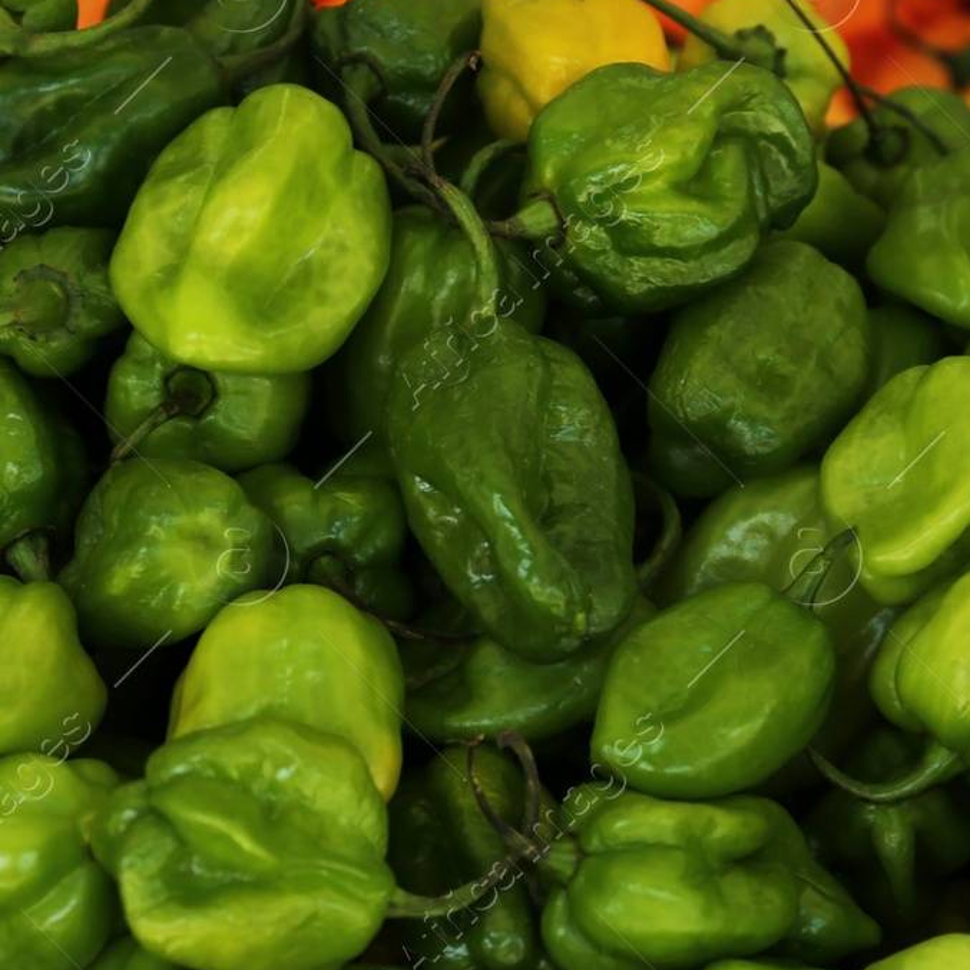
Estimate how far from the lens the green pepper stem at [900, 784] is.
0.377 m

